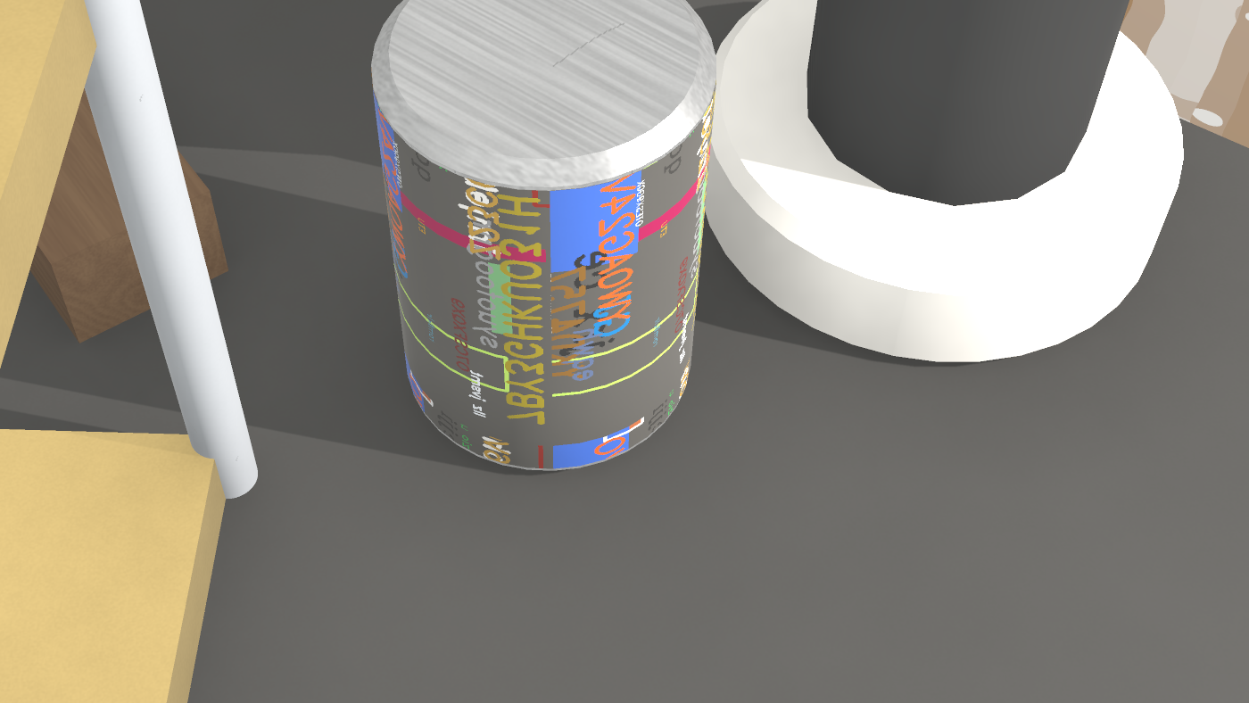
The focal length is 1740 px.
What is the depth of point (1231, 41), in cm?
67.0
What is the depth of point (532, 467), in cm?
43.0
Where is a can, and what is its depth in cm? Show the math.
Position in the image: (546, 216)
Edge pixels: (391, 235), (701, 235)
Apparent size = 701 - 391 = 310 px
Real size ~ 7.0 cm
Distance from the camera = focal length * real size / apparent size = 1740 * 7.0 / 310 = 39.3 cm
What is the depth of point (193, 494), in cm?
40.9
